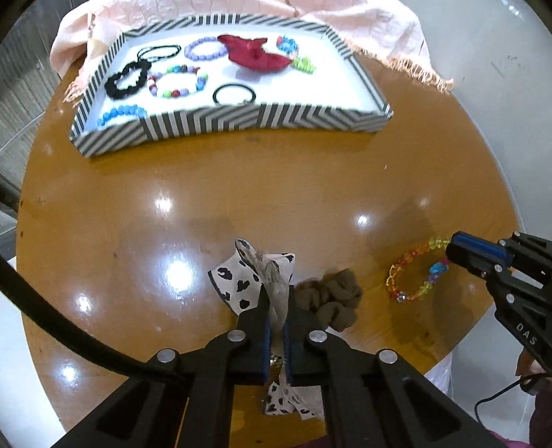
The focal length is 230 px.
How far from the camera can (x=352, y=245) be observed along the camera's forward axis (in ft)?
0.605

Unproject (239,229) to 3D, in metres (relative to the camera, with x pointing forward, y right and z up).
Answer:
(0.171, -0.028, -0.004)

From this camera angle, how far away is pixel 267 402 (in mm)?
125

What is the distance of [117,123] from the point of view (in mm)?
137

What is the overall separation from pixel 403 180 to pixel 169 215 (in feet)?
0.781

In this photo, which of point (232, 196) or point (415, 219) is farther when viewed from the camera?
point (415, 219)

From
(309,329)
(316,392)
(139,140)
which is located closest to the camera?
(309,329)

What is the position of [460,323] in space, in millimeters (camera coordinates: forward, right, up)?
(181, 220, -115)

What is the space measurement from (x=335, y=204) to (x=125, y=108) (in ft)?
0.772

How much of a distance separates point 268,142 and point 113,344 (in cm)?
22.2

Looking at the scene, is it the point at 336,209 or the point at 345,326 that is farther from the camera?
the point at 336,209

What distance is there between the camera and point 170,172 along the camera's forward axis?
17.5 cm

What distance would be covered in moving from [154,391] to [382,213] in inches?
8.54

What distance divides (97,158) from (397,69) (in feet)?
1.677

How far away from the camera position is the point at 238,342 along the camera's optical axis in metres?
0.071

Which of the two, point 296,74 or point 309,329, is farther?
point 296,74

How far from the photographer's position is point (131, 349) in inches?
4.96

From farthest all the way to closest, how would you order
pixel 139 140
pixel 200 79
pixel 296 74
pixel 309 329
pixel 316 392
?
1. pixel 296 74
2. pixel 200 79
3. pixel 139 140
4. pixel 316 392
5. pixel 309 329

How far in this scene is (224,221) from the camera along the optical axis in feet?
0.561

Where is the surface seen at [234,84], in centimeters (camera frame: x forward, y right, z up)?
(21.4, -4.6, 15.7)

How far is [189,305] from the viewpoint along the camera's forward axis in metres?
0.147

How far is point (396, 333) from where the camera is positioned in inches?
6.54

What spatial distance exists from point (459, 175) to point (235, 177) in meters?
0.328
